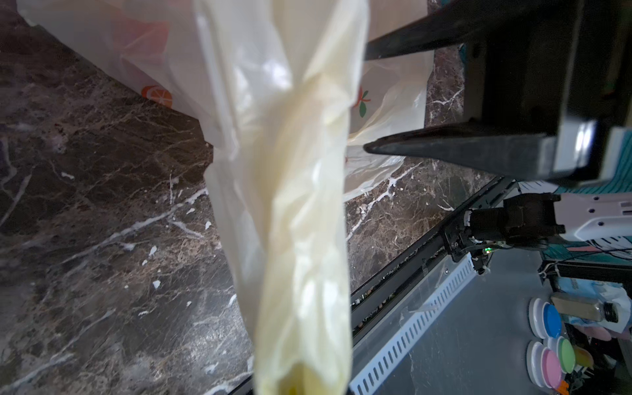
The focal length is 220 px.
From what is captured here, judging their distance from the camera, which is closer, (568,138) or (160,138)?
(568,138)

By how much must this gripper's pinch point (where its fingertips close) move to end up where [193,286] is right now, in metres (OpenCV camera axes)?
(-0.122, 0.042, 0.136)

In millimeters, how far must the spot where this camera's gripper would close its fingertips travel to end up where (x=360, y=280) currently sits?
259

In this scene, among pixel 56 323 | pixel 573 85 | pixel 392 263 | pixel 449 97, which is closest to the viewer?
pixel 573 85

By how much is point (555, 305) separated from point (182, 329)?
2.950 ft

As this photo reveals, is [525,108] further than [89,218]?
No

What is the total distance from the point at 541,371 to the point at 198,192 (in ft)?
2.532

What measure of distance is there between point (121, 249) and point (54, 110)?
134 mm

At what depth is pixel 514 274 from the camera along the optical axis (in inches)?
21.38

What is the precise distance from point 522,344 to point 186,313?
0.708m

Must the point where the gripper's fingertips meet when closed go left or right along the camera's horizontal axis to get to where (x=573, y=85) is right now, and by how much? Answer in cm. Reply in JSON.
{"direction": "right", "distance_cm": 9.4}

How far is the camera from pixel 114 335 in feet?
0.649

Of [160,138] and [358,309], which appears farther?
[358,309]

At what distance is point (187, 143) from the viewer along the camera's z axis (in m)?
0.250

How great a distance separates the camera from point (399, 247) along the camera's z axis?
379mm

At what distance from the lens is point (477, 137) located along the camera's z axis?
96mm

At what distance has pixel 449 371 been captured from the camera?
1.253 ft

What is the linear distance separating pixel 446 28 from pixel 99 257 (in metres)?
0.306

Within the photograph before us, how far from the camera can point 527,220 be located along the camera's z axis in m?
0.370

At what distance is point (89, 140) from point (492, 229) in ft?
1.979

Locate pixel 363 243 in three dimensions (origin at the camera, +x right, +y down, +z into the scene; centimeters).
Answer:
(8.2, 7.6, 34.4)

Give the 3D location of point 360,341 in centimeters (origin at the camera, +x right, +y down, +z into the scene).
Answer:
(7.1, 19.9, 31.3)

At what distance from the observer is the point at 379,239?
0.360 m

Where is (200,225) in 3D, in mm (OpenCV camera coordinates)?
(-120, 35, 244)

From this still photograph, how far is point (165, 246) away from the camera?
226 mm

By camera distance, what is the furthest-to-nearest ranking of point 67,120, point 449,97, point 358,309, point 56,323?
1. point 449,97
2. point 358,309
3. point 67,120
4. point 56,323

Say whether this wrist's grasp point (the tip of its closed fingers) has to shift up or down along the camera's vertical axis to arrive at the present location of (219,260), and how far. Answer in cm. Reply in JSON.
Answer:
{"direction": "down", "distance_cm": 2.2}
